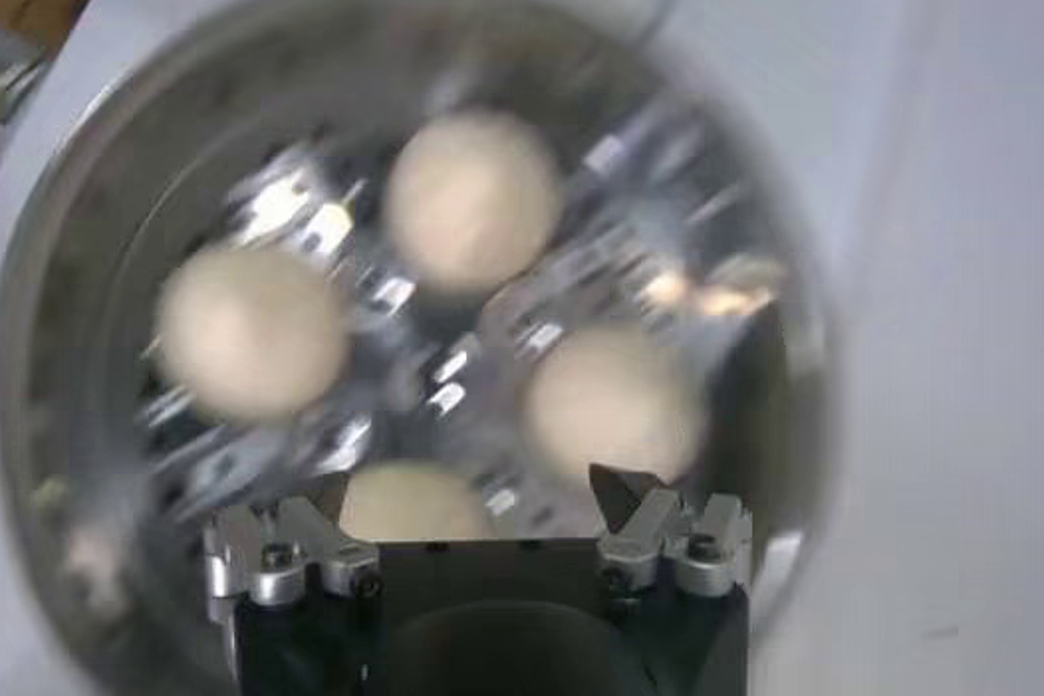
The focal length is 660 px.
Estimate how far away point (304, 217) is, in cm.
30.2
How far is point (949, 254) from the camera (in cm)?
46.6
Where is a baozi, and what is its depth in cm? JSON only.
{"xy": [253, 332], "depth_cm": 25.2}
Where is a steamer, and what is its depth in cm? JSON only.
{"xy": [54, 264], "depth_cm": 22.7}
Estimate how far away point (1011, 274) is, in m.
0.444
